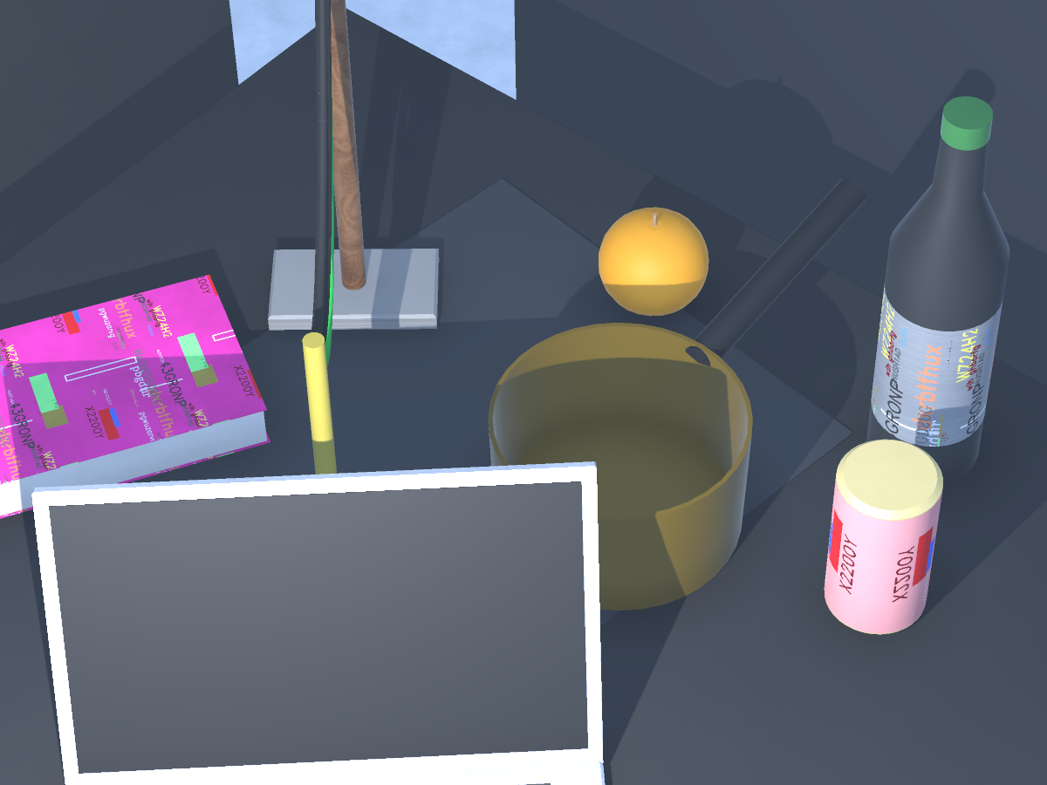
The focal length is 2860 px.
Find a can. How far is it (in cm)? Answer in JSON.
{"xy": [882, 535], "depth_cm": 175.9}
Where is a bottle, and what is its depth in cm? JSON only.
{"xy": [942, 303], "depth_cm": 179.3}
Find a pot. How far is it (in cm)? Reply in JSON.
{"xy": [654, 426], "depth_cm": 195.2}
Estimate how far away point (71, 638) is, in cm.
170.5
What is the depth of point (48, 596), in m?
1.693
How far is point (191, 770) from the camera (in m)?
1.748
